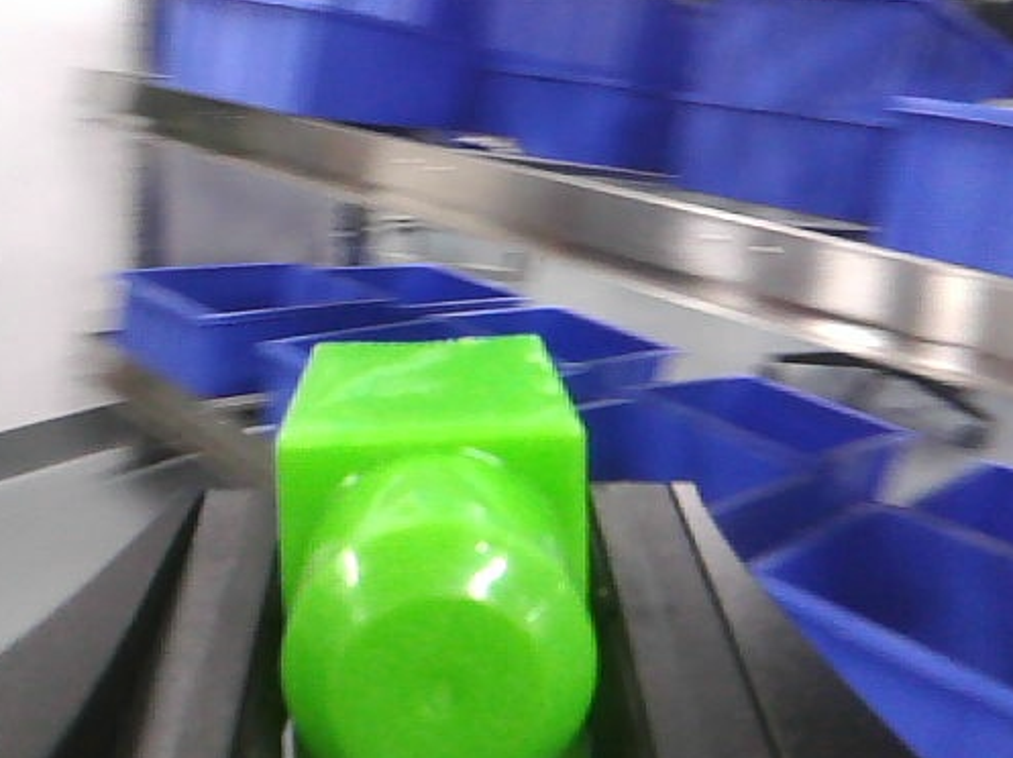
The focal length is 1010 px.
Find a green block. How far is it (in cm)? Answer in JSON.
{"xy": [433, 498], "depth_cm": 9.2}
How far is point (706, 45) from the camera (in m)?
1.633
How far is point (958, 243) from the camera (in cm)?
100.5
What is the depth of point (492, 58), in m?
1.888
